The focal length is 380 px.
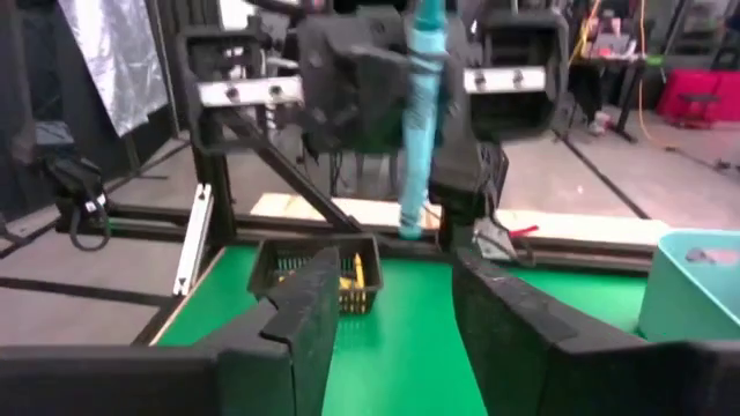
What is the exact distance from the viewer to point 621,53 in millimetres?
3272

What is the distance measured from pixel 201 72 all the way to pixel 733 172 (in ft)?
13.94

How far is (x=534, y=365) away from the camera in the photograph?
0.07 metres

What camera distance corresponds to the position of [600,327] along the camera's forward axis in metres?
0.06

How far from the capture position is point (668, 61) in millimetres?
3625

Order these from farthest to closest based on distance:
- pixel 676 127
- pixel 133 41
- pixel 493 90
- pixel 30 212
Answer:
pixel 676 127, pixel 133 41, pixel 30 212, pixel 493 90

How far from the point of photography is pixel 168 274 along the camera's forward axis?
23.62 inches

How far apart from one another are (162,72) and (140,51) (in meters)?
0.30

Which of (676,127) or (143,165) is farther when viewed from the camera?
(676,127)

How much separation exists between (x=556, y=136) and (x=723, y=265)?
146.84 inches

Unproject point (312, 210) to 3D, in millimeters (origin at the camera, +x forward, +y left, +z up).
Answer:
(688, 97, -9)

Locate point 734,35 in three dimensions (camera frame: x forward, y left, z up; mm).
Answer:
(3496, -3447, 1594)

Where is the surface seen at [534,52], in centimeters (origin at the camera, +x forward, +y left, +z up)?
(19.8, -8.9, 8.1)

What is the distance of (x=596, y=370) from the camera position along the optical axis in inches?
2.04

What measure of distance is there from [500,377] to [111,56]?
3.26 metres

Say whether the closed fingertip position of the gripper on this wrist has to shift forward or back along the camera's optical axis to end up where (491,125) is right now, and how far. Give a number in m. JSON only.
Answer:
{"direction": "forward", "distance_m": 0.094}

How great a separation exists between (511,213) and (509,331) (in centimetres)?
66.9

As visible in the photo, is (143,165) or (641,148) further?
(641,148)

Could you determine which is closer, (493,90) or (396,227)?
(493,90)

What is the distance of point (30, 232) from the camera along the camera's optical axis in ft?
6.81

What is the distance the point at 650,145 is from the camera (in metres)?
3.67

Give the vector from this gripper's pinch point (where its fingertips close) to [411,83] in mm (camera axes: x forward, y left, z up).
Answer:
(4, -3, 55)

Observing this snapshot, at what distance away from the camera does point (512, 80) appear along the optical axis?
0.19 metres

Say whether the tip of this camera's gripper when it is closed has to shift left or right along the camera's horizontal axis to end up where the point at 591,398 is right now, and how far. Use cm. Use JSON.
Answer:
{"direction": "right", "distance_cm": 2.1}

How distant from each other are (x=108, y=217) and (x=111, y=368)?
712mm

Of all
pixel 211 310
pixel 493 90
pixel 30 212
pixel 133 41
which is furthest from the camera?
pixel 133 41

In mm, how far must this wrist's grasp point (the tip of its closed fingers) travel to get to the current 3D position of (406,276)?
437
